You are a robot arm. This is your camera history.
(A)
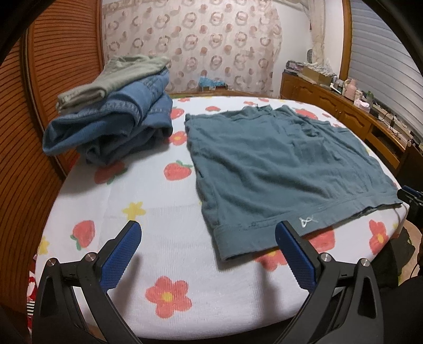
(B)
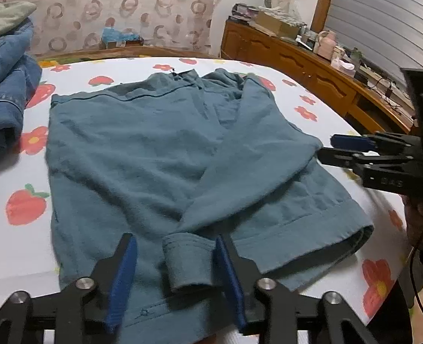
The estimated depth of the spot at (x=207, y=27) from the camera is 195 cm.
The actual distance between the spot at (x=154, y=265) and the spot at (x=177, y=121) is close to 14 cm.
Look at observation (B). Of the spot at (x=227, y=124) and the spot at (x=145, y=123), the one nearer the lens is the spot at (x=145, y=123).
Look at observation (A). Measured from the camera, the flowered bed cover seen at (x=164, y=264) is 12 cm away.
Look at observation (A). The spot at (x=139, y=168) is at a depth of 20 cm.
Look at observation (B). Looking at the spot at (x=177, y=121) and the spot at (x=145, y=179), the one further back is the spot at (x=177, y=121).
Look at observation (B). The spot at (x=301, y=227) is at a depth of 15 cm.
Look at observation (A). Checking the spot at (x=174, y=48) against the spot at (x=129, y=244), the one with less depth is the spot at (x=129, y=244).
